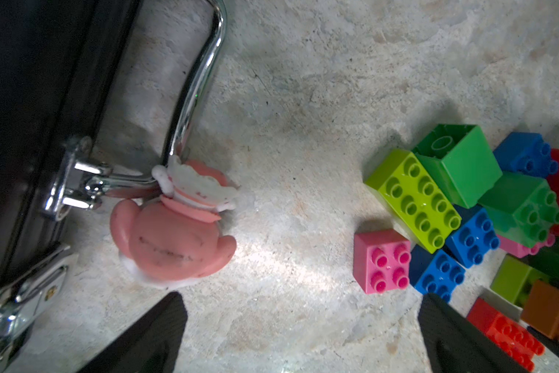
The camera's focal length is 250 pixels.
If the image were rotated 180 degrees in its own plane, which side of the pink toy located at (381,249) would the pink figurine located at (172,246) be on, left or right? right
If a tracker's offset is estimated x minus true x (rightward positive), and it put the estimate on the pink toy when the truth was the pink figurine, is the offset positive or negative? positive
